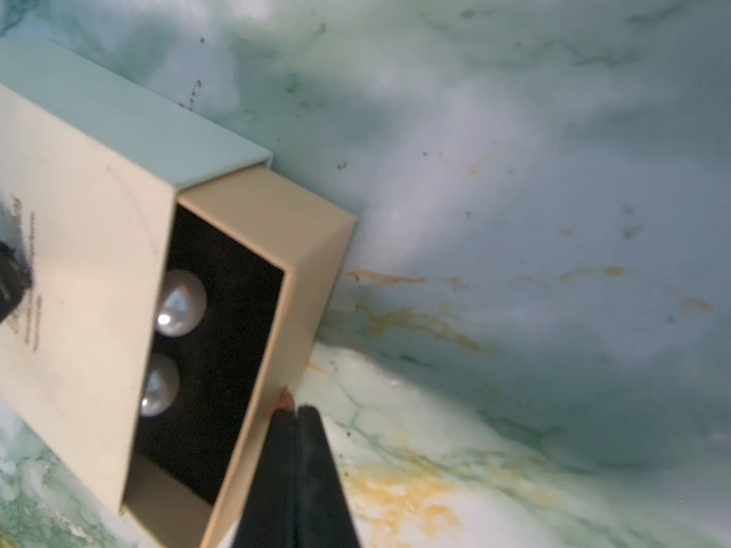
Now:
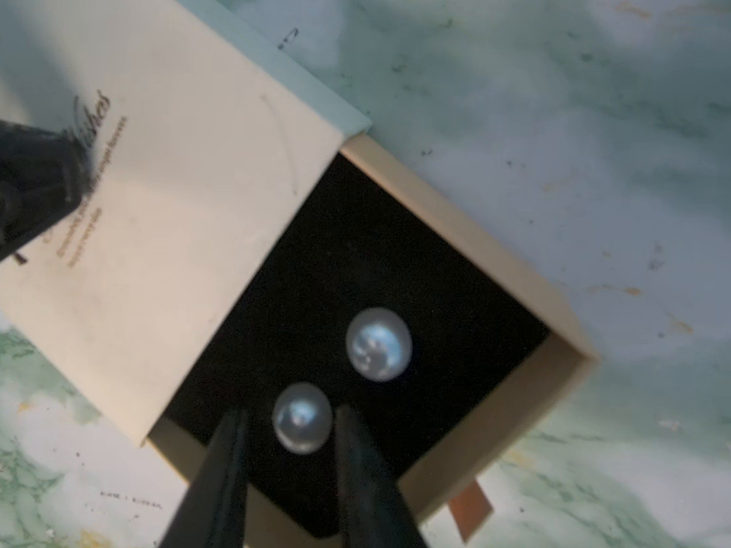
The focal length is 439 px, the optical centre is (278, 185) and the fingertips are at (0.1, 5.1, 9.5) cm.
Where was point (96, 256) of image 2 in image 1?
[47, 339]
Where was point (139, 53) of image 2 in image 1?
[28, 154]
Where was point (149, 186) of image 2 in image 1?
[63, 268]
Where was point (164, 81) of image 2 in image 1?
[49, 172]
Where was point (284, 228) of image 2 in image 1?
[158, 287]
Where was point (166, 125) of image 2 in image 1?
[60, 211]
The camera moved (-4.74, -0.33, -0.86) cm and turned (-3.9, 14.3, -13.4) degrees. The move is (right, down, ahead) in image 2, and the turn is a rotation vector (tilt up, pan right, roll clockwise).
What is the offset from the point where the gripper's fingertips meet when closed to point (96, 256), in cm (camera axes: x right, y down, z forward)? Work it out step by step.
Same point in image 1: (47, 339)
Lens distortion: small
With the camera's turn undone = (47, 339) rotated by (3.9, -14.3, 13.4) degrees = (-145, 252)
Shift in x = -145 - 96 = -241 px
Pixels from centre = -145 - 278 = -423 px
Depth = (focal length * move right - pixels from centre * move ahead) / shift = (439 * (-4.74) - (-423) * (-0.86)) / (-241) = (-2080.86 - 363.78) / (-241) = -2444.64 / (-241) = 10.1 cm
Right of the camera = (x - centre x) * depth / focal length = (96 - 278) * 10.1 / 439 = -4.2 cm
Down from the camera = (y - centre y) * depth / focal length = (256 - 185) * 10.1 / 439 = 1.6 cm
Offset = (right, down, depth) - fingertips = (-4.2, 1.6, 10.1) - (0.1, 5.1, 9.5) = (-4.3, -3.5, 0.6) cm
Between the fingers? no
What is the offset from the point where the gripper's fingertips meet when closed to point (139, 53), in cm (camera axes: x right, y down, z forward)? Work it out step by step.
Same point in image 1: (28, 154)
Lens distortion: small
With the camera's turn undone = (28, 154) rotated by (3.9, -14.3, 13.4) degrees = (-127, 30)
Shift in x = -127 - 139 = -266 px
Pixels from centre = -127 - 278 = -405 px
Depth = (focal length * move right - pixels from centre * move ahead) / shift = (439 * (-4.74) - (-405) * (-0.86)) / (-266) = (-2080.86 - 348.3) / (-266) = -2429.16 / (-266) = 9.1 cm
Right of the camera = (x - centre x) * depth / focal length = (139 - 278) * 9.1 / 439 = -2.9 cm
Down from the camera = (y - centre y) * depth / focal length = (53 - 185) * 9.1 / 439 = -2.7 cm
Offset = (right, down, depth) - fingertips = (-2.9, -2.7, 9.1) - (0.1, 5.1, 9.5) = (-3.0, -7.8, -0.4) cm
Between the fingers? no
